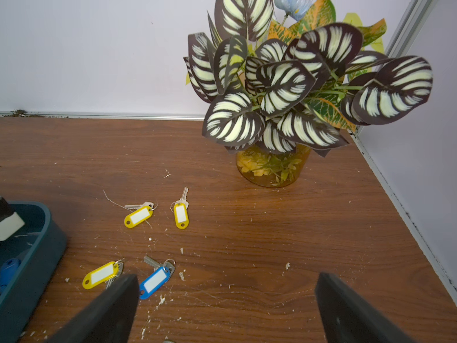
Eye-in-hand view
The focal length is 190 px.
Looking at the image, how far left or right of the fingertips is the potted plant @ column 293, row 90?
Right by 2.3 in

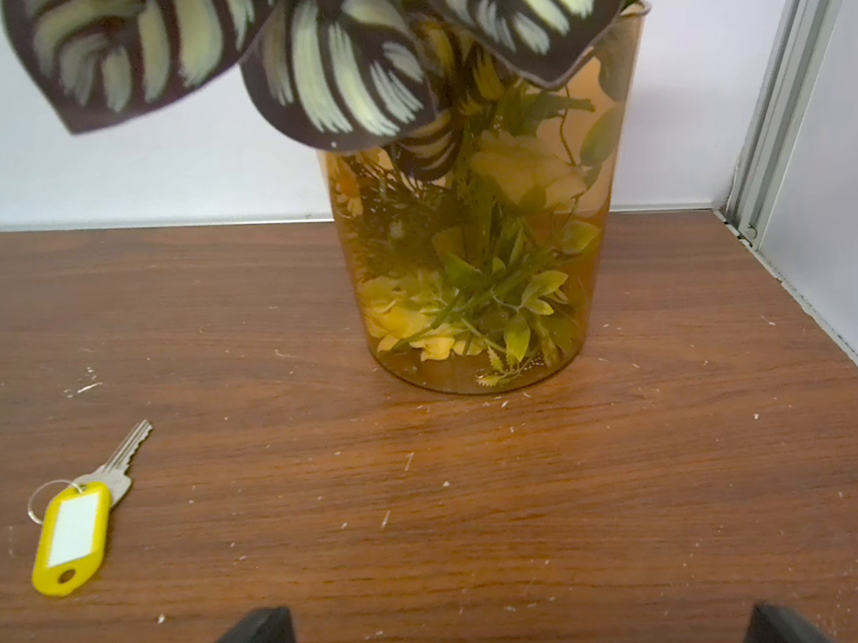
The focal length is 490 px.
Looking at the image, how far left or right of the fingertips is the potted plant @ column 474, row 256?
Left by 0.8 in

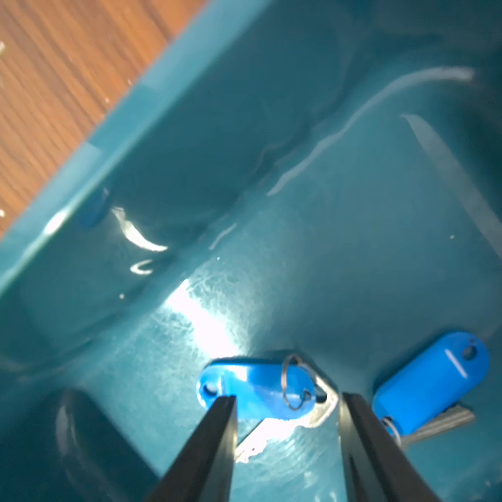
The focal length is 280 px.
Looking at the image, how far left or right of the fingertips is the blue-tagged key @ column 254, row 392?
Left by 0.6 in

